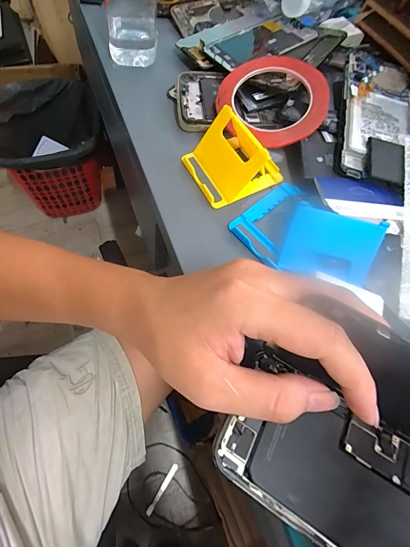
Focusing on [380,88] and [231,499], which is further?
[231,499]

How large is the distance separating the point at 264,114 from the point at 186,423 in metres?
0.61

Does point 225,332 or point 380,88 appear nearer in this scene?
point 225,332

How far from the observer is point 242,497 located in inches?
23.07

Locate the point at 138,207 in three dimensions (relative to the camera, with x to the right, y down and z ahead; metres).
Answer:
(-0.271, -0.273, 1.127)

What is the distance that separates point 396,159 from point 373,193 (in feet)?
0.14

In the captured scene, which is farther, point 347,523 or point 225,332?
point 347,523

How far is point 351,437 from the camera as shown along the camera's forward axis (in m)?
0.21

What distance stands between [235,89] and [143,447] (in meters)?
0.50

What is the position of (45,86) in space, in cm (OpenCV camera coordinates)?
(-50.4, -58.9, 78.8)

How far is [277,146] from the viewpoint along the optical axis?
29.5 cm

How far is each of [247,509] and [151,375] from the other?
11.73 inches

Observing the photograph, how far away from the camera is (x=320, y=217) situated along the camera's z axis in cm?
25.5

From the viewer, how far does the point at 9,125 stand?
0.79m

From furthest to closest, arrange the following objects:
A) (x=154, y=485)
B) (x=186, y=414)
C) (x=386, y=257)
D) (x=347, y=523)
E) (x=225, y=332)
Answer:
(x=154, y=485), (x=186, y=414), (x=386, y=257), (x=347, y=523), (x=225, y=332)

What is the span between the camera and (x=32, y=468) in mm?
376

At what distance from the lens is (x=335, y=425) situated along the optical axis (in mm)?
216

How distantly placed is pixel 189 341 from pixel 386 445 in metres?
0.14

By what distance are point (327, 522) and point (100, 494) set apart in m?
0.34

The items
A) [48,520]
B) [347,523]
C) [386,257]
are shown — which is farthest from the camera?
[48,520]

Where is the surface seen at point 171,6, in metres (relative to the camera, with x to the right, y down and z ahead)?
(-0.049, -0.384, 0.365)

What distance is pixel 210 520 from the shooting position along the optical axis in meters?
0.82

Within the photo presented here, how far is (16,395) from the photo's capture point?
0.40 m
